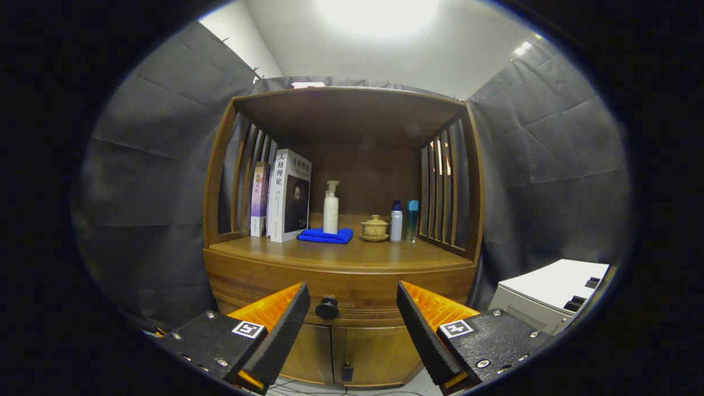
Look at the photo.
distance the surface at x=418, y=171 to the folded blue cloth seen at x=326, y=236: 42.6 cm.
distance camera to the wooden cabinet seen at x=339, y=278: 27.8 cm.
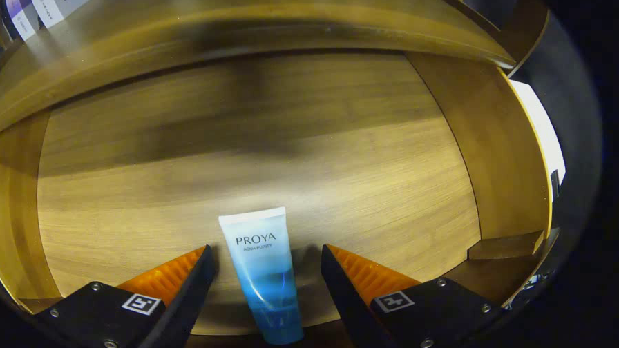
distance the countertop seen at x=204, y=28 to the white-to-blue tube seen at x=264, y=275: 15.6 cm.
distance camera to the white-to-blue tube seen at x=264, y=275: 12.8 cm.
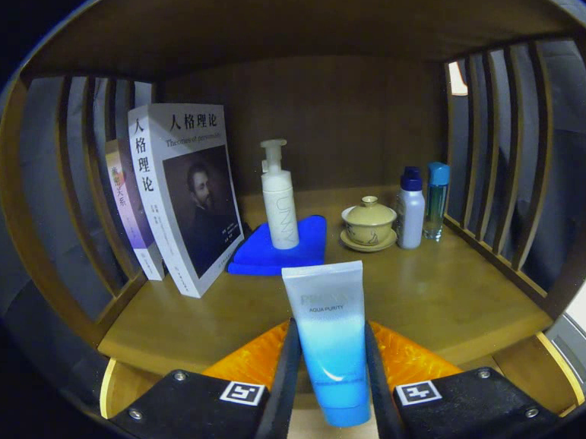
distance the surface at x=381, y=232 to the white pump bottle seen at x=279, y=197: 15.3 cm.
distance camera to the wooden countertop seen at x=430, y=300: 23.8 cm.
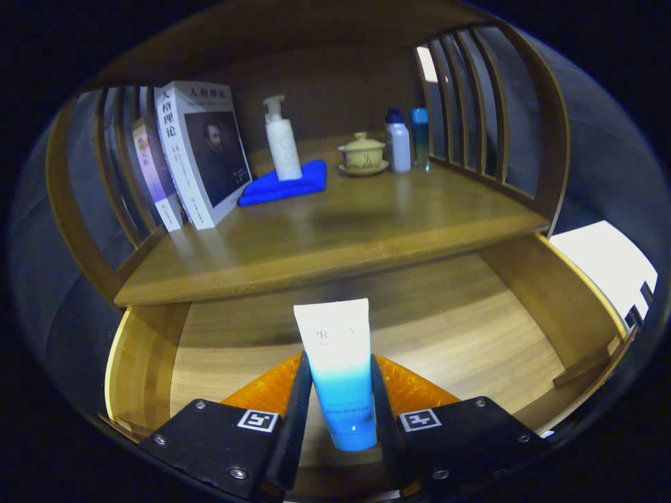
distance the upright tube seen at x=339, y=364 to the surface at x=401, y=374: 3.7 cm.
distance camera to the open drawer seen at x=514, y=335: 18.9 cm.
